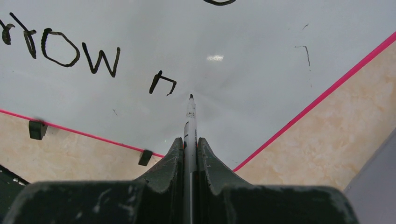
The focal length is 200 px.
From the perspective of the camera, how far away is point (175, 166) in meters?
0.087

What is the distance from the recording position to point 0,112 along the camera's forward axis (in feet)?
0.907

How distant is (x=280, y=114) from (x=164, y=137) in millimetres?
142

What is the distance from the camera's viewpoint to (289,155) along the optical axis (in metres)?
0.369

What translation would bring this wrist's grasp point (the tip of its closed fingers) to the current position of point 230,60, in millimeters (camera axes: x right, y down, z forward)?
(30, -64, 16)

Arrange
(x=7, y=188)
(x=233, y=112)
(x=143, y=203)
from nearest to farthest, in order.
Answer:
(x=143, y=203)
(x=233, y=112)
(x=7, y=188)

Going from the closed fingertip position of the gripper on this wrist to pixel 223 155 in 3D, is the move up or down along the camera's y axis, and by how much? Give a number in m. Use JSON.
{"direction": "down", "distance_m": 0.038}

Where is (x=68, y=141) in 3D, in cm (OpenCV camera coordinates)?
(-19.4, 4.2, 29.7)

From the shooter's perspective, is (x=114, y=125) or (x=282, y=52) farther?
(x=114, y=125)

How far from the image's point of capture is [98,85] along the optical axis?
20.4 centimetres

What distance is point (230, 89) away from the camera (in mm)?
188

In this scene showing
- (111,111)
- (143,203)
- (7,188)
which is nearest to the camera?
(143,203)

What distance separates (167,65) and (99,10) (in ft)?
0.209

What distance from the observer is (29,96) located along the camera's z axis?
8.99 inches

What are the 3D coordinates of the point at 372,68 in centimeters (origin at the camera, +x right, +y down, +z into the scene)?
(33.5, -8.8, 38.3)

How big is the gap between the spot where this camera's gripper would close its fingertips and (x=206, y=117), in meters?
0.075

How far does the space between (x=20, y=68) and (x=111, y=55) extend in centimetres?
10.4

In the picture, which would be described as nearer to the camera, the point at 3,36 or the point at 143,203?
the point at 143,203

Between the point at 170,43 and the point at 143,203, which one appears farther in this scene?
the point at 170,43

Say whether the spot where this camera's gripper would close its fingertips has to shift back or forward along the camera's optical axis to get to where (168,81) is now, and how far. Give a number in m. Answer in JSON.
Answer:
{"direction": "forward", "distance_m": 0.041}

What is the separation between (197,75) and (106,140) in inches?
6.87

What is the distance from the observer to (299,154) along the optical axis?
0.373 meters

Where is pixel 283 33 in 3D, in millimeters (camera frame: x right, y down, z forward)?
(62, -58, 146)

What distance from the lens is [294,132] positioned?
0.367 meters

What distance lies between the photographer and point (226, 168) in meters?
0.086

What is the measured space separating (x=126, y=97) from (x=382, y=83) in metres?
0.476
